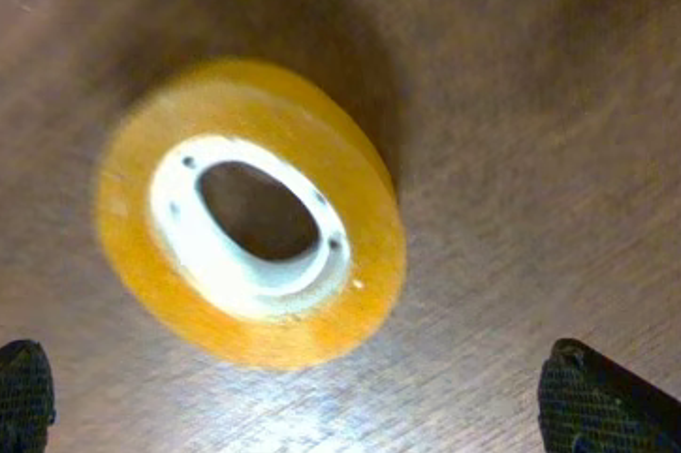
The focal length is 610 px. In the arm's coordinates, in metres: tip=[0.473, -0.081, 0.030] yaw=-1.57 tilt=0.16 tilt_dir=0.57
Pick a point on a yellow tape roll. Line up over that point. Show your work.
Yellow tape roll: pixel (251, 211)
Spot straight below the gripper: (308, 294)
Gap right in the picture ≈ -0.013 m
Gap up in the picture ≈ 0.011 m
Picture right, in the arm's axes = (cos(yaw), sin(yaw)) = (cos(-1.57), sin(-1.57)) = (0.001, -1.000)
Picture up, in the arm's axes = (-sin(yaw), cos(yaw)) = (1.000, 0.001)
Move = gap right × picture right + gap up × picture up = -0.013 × (0.001, -1.000) + 0.011 × (1.000, 0.001) = (0.011, 0.013) m
Goal = tip + move = (0.473, -0.081) + (0.011, 0.013) = (0.484, -0.068) m
Length of the move = √(0.011² + 0.013²) = 0.017 m
Lined up to begin with (within 0.02 m)? 0.017 < 0.02, so yes
